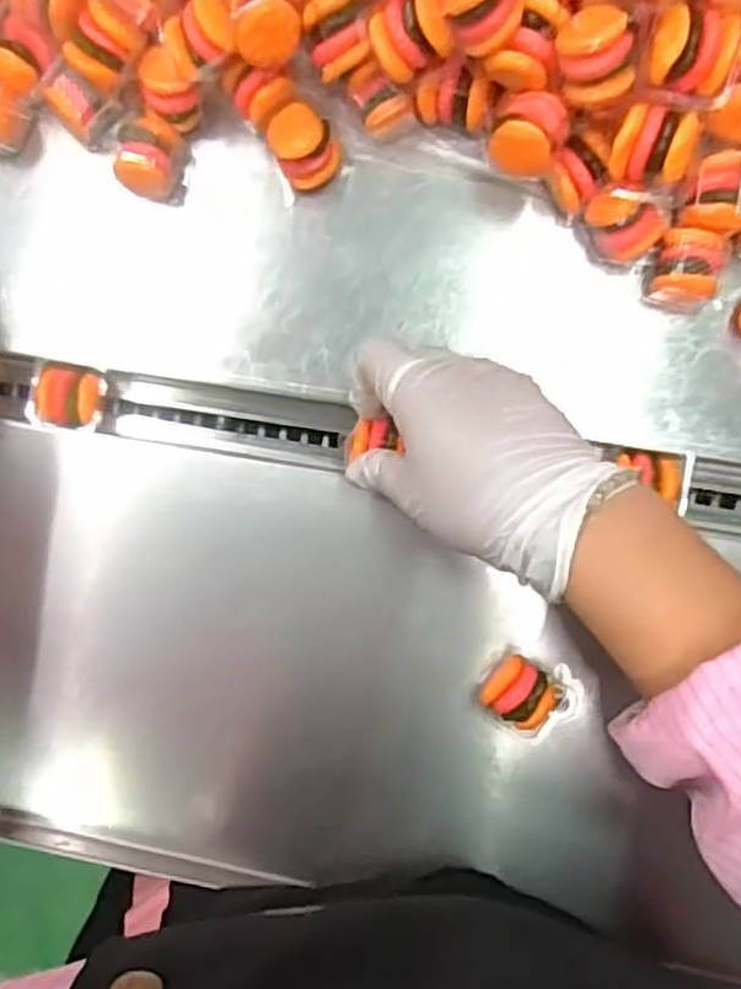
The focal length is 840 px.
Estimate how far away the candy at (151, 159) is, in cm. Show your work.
Edges: (151, 114), (151, 202)
True size ≈ 4.5 cm
Size in the image = 202 − 114 = 88 px
Depth = focal length × true size ÷ size in the image = 840 × 4.5 ÷ 88 = 43.0 cm
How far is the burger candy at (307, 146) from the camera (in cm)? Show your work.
Edges: (280, 108), (327, 185)
True size ≈ 4.4 cm
Size in the image = √((327 − 280)² + (185 − 108)²) = 90 px
Depth = focal length × true size ÷ size in the image = 840 × 4.4 ÷ 90 = 41.1 cm
